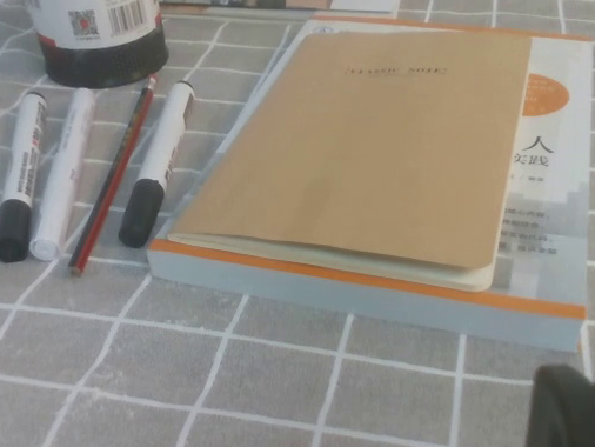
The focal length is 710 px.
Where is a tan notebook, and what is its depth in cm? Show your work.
Location: (372, 159)
Edge pixels: (248, 123), (509, 165)
Apparent span = √((509 − 248)² + (165 − 123)²) = 264 px
Physical span ≈ 13.5 cm
Depth = focal length × physical span / apparent span = 710 × 13.5 / 264 = 36.3 cm
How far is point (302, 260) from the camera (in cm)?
29.9
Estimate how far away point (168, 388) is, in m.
0.28
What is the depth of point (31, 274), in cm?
32.8
